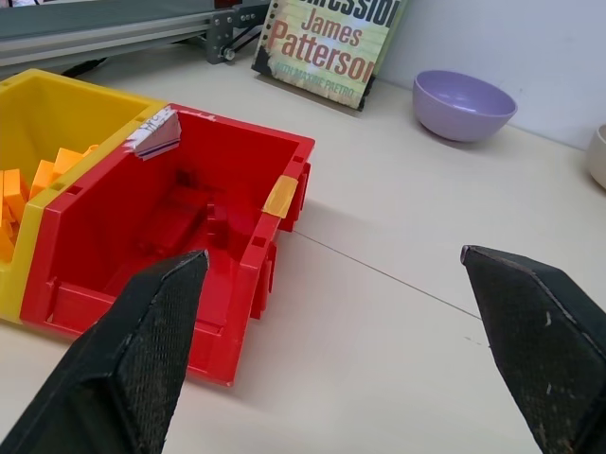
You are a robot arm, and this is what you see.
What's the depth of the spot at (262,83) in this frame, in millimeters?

571 mm.

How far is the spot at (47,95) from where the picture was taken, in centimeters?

30.5 cm.

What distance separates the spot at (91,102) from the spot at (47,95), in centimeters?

3.8 cm.

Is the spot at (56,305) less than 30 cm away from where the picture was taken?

Yes.

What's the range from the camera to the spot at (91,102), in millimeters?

304 mm.

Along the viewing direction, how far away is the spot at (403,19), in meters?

0.609 m.

